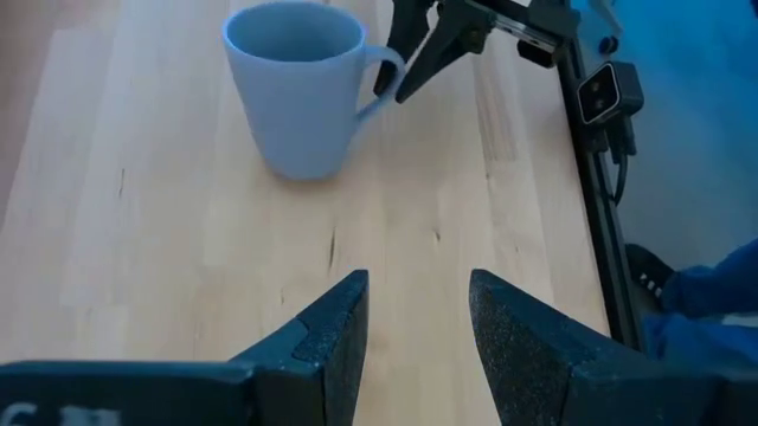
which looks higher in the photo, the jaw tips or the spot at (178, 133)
The spot at (178, 133).

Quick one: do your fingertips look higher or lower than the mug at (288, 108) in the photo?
Lower.

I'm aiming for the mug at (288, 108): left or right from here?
Left.

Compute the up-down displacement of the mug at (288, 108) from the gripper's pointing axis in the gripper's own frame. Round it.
Up by 4 centimeters.

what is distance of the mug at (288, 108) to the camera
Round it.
24 centimeters.

